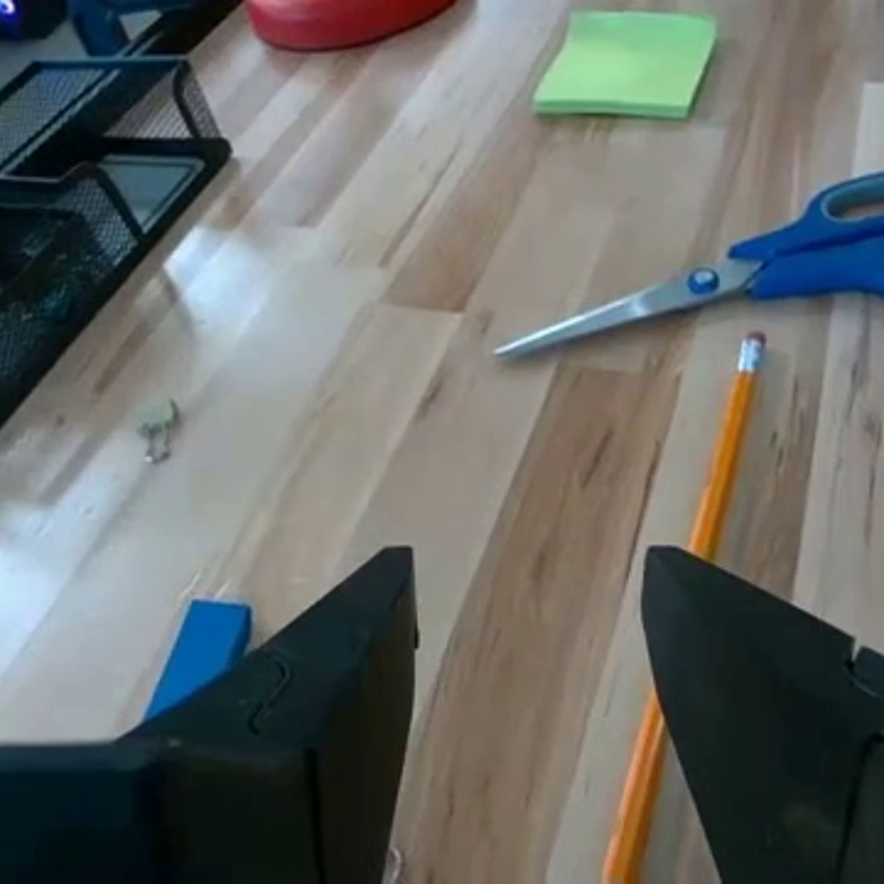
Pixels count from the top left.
Distance from the end of the fingers to the scissors, please.
A: 409 millimeters B: 743 millimeters C: 1352 millimeters D: 225 millimeters
=> D: 225 millimeters
left or right of the jaws: the pencil seen at 627,843
A: left B: right
=> B: right
If the hand keeps moving straight where it points, how far until the fingertips are level with the small blue block?
A: 66 millimeters B: 112 millimeters C: 38 millimeters
=> B: 112 millimeters
Would the pencil seen at 627,843 remain out ahead of the end effector after it moves 20 millimeters forward?
A: Yes B: No
=> A: Yes
How far must I translate sideways so my jaws align with the small blue block?
A: left by 88 millimeters B: right by 88 millimeters
=> A: left by 88 millimeters
